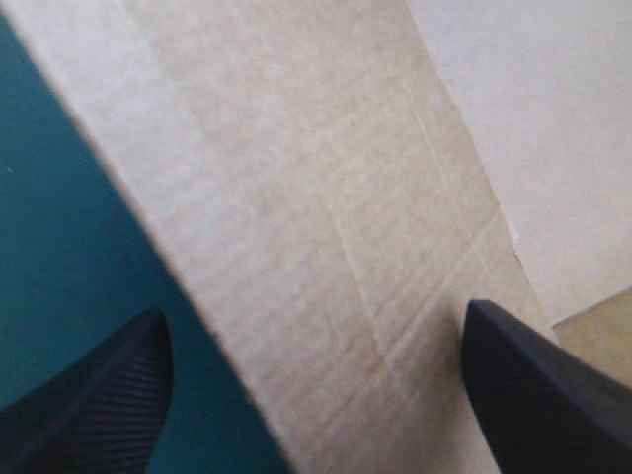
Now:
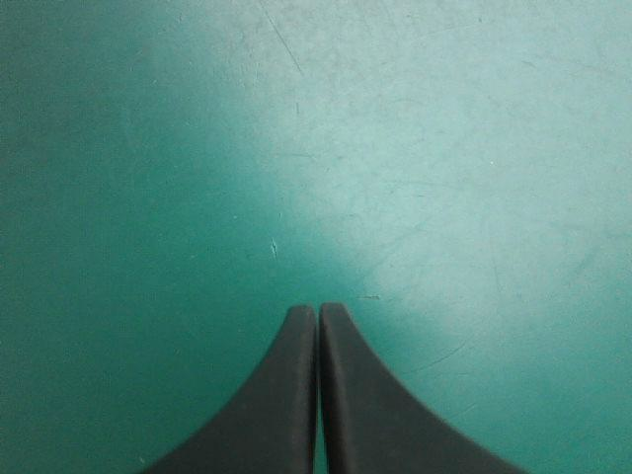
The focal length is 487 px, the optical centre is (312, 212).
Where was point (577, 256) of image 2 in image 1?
out of view
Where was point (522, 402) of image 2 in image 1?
out of view
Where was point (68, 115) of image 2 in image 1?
out of view
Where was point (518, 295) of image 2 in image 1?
out of view
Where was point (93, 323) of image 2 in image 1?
out of view
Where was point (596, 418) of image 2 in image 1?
out of view
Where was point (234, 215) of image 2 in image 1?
out of view
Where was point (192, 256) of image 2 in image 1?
out of view
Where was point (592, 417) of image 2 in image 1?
out of view
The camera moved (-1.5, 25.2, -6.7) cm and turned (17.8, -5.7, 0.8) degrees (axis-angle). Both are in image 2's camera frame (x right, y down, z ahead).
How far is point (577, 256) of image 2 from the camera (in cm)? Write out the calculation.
Match in image 1: out of view, so can't triangulate
Estimated depth ≈ 22.2 cm
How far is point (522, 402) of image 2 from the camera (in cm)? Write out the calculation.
Match in image 1: out of view, so can't triangulate
Estimated depth ≈ 21.7 cm
